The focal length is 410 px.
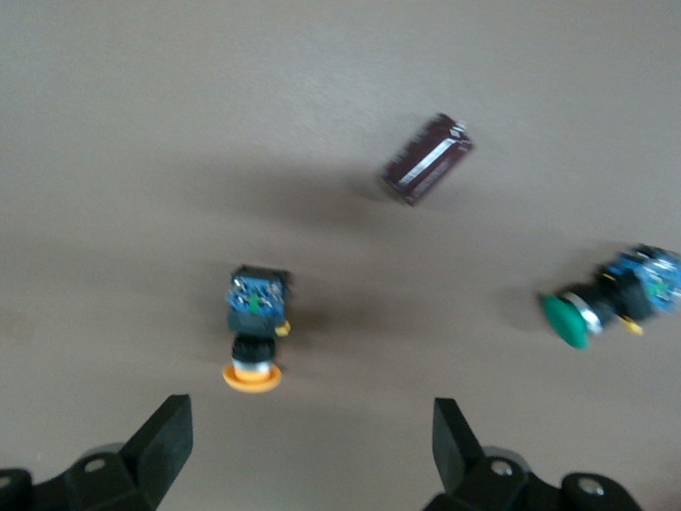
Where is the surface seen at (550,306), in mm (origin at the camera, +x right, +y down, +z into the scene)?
(139, 33, 274)

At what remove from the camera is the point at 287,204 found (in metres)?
0.27

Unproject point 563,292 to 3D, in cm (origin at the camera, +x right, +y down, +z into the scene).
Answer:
(15.1, 2.4, 28.0)

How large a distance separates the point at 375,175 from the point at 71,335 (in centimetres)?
25.1

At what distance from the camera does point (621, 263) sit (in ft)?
0.87

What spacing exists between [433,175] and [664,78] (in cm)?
15.2

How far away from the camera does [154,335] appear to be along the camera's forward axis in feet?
0.99

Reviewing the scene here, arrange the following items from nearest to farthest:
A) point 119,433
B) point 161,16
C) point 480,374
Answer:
point 161,16 < point 480,374 < point 119,433

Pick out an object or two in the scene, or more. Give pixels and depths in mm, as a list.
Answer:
- green-capped button [601,303]: 259 mm

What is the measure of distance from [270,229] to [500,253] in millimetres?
156

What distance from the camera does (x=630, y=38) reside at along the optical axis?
24.2 centimetres

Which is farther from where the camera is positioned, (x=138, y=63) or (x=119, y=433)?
(x=119, y=433)

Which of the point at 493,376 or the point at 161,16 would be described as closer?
the point at 161,16

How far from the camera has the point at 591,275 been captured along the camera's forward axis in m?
0.28

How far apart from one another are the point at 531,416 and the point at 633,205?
0.546ft

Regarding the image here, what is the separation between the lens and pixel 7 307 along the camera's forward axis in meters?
0.30

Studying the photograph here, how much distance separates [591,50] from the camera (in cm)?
24.4

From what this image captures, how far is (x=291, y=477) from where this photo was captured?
0.33 m
